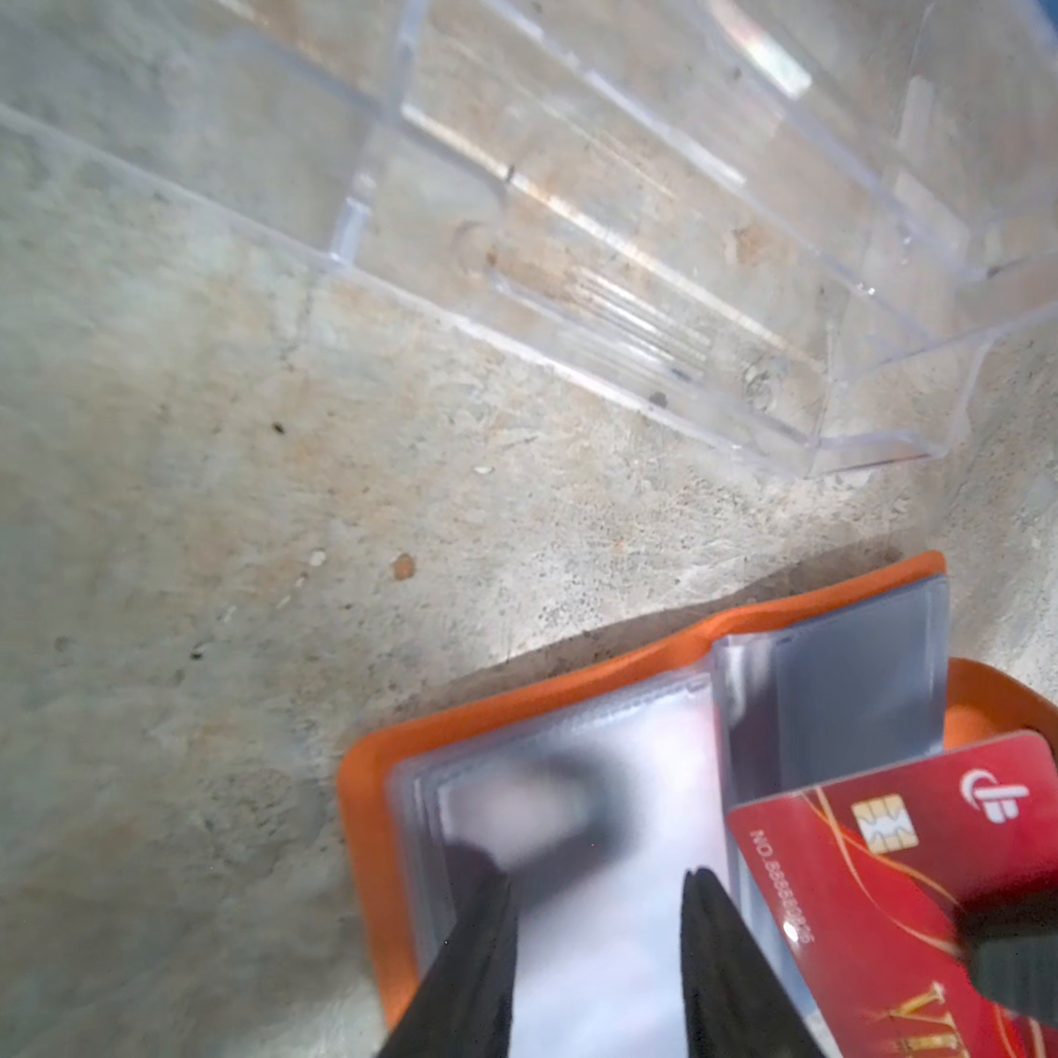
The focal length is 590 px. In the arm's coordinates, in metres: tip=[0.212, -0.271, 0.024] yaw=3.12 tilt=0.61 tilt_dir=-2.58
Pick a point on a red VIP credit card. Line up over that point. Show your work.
Red VIP credit card: pixel (882, 850)
Where the gripper would land: (546, 850)
Error right in the picture ~ 0.055 m
Error up in the picture ~ -0.002 m
Picture right, in the arm's axes = (cos(yaw), sin(yaw)) = (cos(3.12), sin(3.12)) = (-1.000, 0.022)
Picture up, in the arm's axes = (-sin(yaw), cos(yaw)) = (-0.022, -1.000)
Move = error right * picture right + error up * picture up = 0.055 * (-1.000, 0.022) + (-0.002) * (-0.022, -1.000) = (-0.055, 0.003) m
Goal = tip + move = (0.212, -0.271) + (-0.055, 0.003) = (0.157, -0.268) m
Distance to move = sqrt((-0.055)**2 + 0.003**2) = 0.055 m
Lined up before moving (within 0.02 m)? 0.055 >= 0.02, so no
